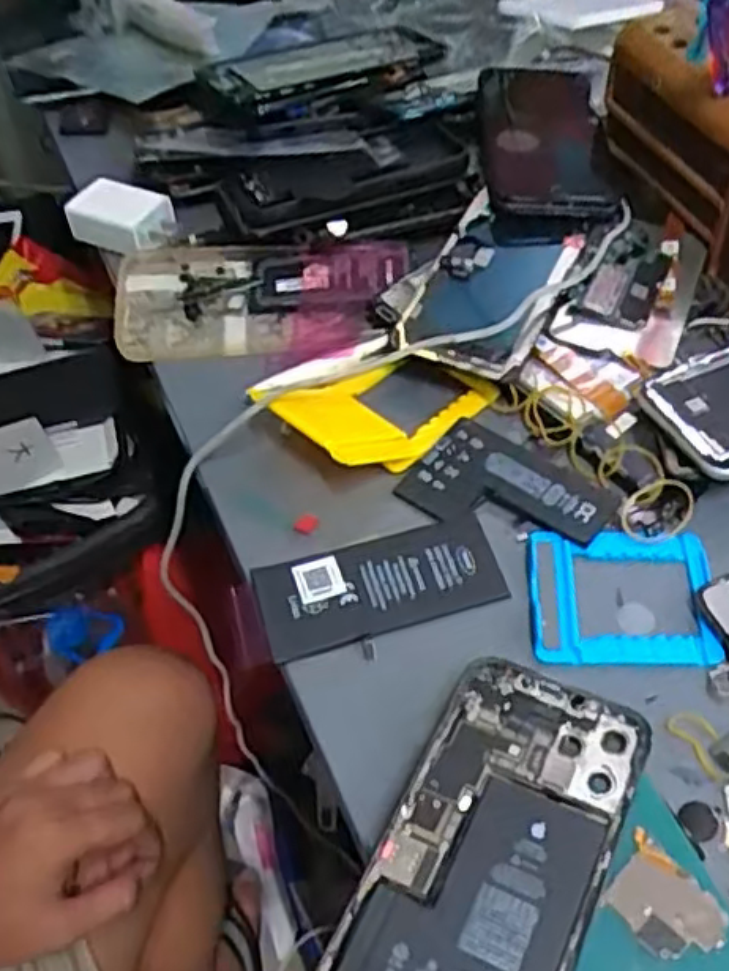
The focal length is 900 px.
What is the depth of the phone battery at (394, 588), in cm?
41.1
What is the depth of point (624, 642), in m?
0.402
